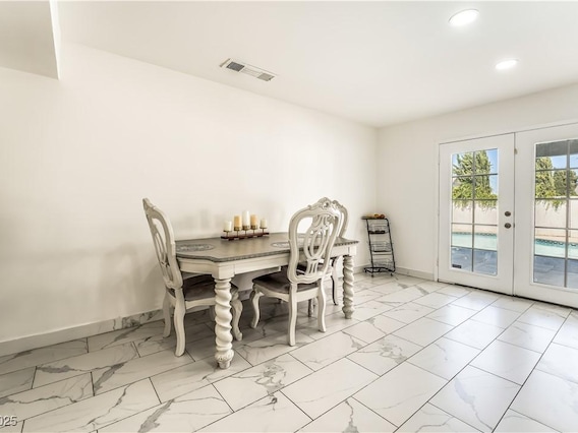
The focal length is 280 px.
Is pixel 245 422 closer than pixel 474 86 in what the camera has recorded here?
Yes

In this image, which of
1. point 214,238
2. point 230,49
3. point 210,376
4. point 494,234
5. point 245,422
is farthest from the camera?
point 494,234

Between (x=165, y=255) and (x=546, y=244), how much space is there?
4117 millimetres

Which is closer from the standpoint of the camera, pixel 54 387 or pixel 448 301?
pixel 54 387

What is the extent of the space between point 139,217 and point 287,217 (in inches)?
69.6

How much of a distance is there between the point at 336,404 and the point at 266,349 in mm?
768

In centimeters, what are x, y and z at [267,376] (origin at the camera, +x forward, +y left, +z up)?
(187, 15, -107)

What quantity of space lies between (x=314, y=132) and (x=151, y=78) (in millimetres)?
2166

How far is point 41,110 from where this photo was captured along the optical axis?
219cm

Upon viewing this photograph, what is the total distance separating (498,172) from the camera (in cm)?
362

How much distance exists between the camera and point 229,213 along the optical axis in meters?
3.16

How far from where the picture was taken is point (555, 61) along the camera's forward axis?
260 centimetres

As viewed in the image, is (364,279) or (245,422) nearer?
(245,422)

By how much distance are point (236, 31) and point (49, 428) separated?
108 inches

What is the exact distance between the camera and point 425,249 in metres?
4.34

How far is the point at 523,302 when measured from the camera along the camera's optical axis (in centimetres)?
333

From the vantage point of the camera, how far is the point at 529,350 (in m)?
2.24

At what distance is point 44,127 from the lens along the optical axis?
2.20 meters

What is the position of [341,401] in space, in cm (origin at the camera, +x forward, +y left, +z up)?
(163, -30, -108)

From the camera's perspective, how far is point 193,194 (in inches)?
115

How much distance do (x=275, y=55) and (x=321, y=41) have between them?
0.44 meters

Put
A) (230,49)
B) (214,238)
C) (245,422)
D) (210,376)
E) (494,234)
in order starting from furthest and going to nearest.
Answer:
(494,234)
(214,238)
(230,49)
(210,376)
(245,422)

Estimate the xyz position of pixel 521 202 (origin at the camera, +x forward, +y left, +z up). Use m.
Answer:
(3.44, -2.82, 0.17)
